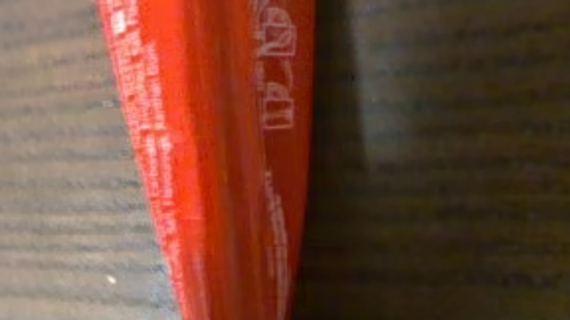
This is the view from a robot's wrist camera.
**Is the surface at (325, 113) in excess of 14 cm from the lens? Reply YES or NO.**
NO.

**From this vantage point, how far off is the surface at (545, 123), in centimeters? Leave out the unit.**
7.8

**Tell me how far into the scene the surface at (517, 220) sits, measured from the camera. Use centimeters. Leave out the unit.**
8.0

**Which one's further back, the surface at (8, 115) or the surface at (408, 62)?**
surface at (8, 115)

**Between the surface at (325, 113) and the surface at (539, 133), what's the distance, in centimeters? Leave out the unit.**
2.6

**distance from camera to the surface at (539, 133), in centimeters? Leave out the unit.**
7.9

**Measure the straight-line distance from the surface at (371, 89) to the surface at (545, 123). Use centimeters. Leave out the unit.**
2.1

